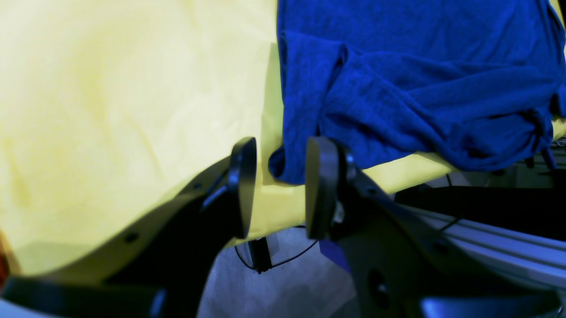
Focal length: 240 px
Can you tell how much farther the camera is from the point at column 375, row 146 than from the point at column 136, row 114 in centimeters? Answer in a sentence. The difference in camera distance, the point at column 375, row 146 minus the point at column 136, row 114, is 7.1cm.
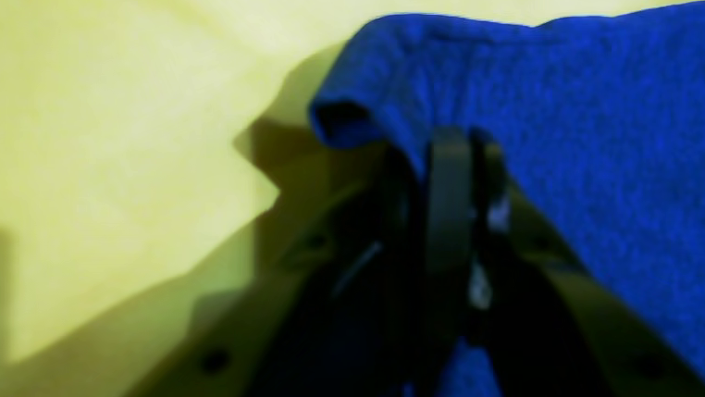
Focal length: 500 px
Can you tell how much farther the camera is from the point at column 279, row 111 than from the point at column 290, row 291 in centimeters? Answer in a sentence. The difference in camera distance, the point at column 279, row 111 minus the point at column 290, row 291, is 5.0cm.
